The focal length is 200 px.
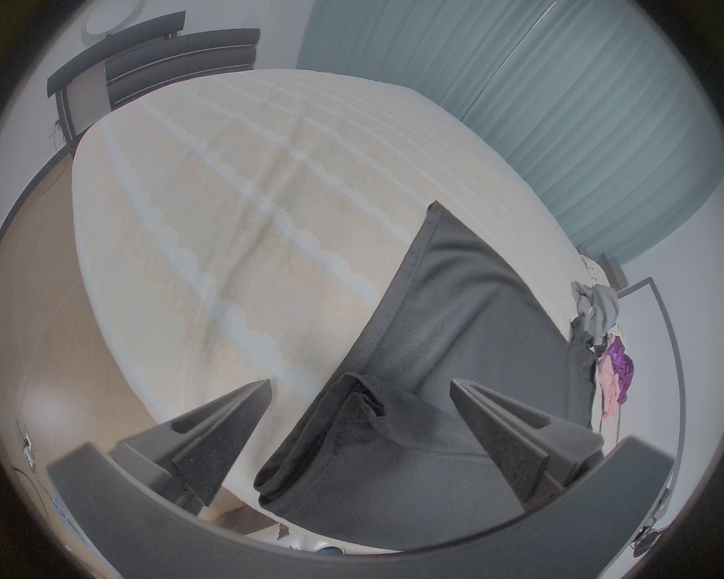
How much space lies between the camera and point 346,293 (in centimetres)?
14.2

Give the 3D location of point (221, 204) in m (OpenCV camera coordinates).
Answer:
(-0.114, -0.070, 0.132)

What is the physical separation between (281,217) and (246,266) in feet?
0.169

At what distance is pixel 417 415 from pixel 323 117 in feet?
1.285

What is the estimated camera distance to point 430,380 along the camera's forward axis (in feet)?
0.444

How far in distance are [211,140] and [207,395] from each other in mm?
253

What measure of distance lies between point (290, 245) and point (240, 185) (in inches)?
3.16

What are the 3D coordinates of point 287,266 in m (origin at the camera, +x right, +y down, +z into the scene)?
(-0.052, -0.016, 0.133)

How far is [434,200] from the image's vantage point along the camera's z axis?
24.4cm

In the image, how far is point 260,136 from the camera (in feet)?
0.587

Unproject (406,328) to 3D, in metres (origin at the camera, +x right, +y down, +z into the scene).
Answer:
(0.035, 0.030, 0.146)

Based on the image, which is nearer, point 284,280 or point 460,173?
point 284,280

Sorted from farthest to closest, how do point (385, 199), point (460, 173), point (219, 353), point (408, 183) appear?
1. point (460, 173)
2. point (408, 183)
3. point (385, 199)
4. point (219, 353)

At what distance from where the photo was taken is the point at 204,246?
0.115 metres

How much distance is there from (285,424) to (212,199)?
6.90 inches

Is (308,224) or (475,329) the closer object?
(308,224)

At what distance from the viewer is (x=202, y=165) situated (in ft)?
0.451

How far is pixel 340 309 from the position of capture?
13.6 centimetres

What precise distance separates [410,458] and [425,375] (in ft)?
0.198

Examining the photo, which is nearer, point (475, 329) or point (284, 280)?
point (284, 280)

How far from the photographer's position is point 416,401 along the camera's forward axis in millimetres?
124

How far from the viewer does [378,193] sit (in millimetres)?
204

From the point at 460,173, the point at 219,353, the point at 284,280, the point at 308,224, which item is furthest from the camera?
the point at 460,173
